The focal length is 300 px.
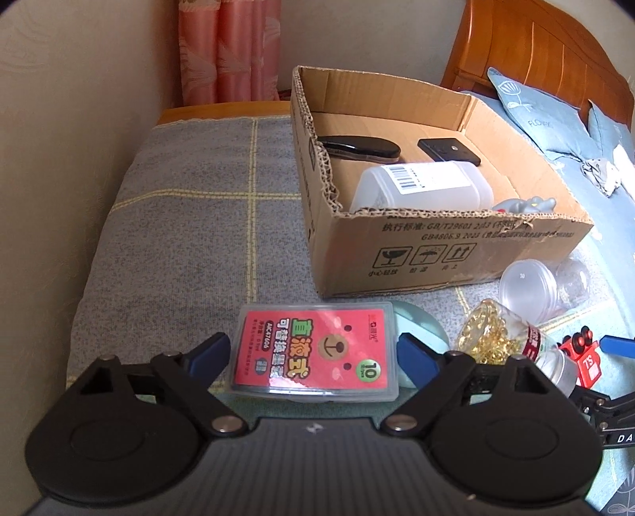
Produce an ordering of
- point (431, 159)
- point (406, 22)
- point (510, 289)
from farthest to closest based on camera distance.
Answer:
point (406, 22) → point (431, 159) → point (510, 289)

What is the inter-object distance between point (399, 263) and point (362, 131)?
0.666 feet

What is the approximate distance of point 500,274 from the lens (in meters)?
0.206

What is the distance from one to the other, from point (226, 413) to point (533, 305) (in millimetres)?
208

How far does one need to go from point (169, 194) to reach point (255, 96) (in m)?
0.421

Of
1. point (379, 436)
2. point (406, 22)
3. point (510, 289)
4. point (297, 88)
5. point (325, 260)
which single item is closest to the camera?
point (379, 436)

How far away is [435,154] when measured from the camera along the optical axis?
284 millimetres

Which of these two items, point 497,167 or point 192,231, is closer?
point 192,231

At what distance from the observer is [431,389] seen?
7.2cm

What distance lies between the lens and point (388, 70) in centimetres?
101.6

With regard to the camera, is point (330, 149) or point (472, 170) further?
point (330, 149)

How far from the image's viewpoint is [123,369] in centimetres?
7.6

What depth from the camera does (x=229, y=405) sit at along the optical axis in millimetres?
146

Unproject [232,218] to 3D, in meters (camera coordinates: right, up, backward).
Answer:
(-0.063, 0.037, -0.222)

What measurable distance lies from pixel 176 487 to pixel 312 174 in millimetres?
162

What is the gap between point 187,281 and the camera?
18.5 centimetres

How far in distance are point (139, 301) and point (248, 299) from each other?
75 millimetres

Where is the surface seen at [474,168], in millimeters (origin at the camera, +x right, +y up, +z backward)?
(108, 66, -171)

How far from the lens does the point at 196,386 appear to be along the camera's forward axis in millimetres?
74

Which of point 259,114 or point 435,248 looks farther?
point 259,114

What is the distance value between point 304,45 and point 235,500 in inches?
48.29

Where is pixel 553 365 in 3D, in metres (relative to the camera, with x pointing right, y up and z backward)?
(0.153, -0.064, -0.135)

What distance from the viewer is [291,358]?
0.132 metres
